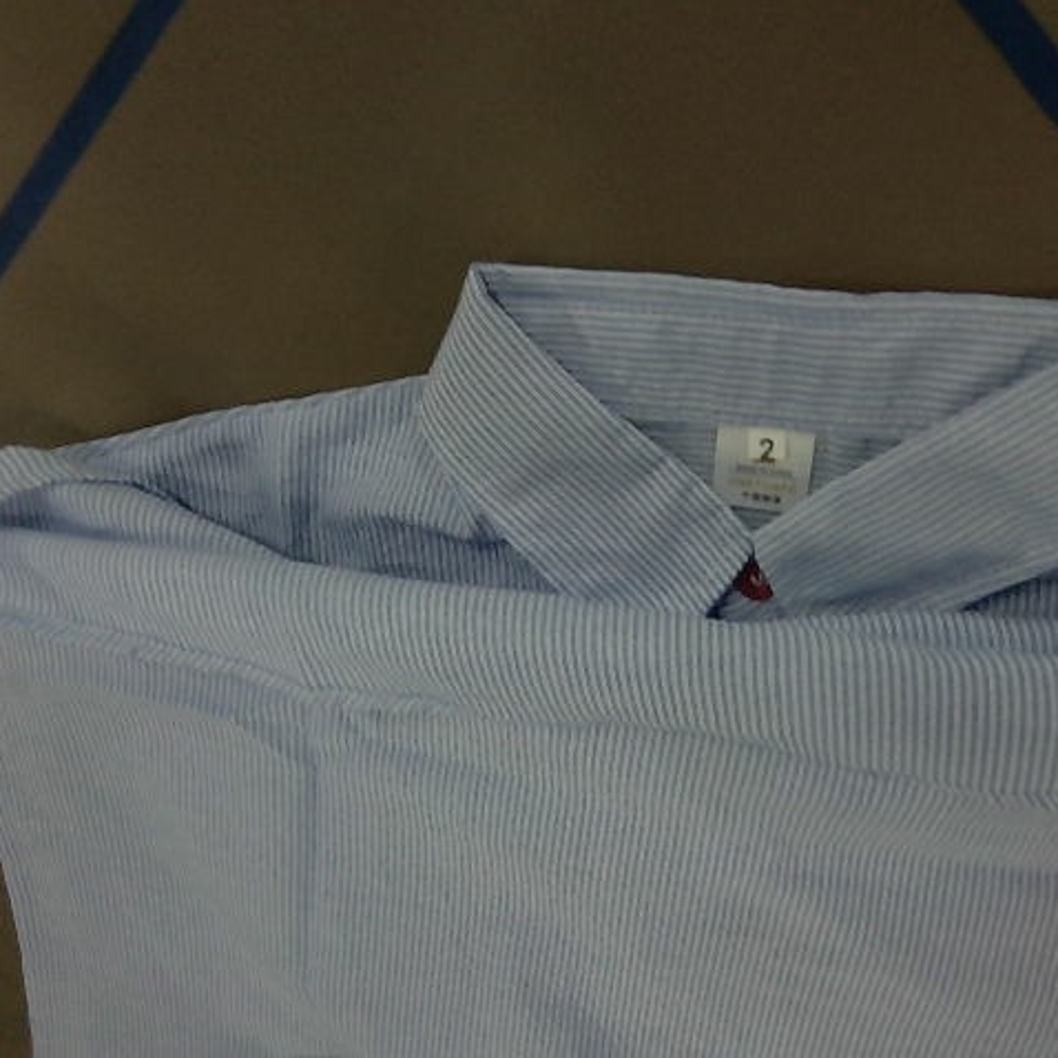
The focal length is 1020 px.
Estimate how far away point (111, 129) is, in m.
0.28
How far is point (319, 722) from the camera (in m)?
0.33
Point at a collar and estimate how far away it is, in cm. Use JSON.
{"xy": [1010, 410], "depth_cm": 24.4}
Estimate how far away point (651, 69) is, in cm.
24.6
